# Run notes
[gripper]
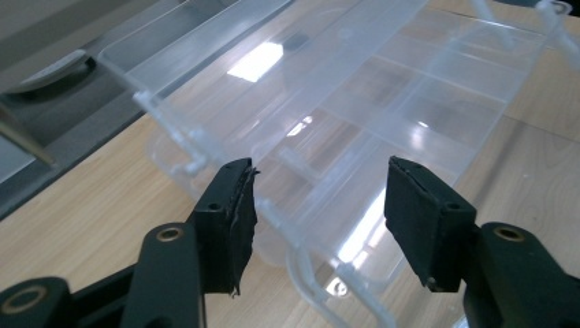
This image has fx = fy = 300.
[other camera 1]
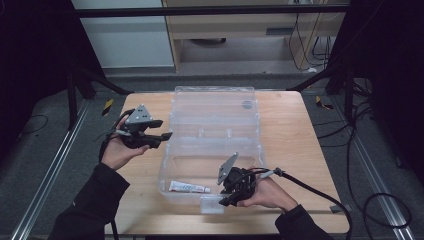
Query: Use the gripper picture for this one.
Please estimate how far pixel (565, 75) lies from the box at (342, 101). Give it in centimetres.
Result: I'd say 27.5 cm.
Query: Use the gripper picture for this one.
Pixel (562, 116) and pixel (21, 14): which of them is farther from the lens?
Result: Pixel (21, 14), I'd say.
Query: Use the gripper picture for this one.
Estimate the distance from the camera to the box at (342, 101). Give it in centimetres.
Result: Looks like 39.1 cm.
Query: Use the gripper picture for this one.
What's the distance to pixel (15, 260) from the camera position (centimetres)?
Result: 32.1 cm from the camera.
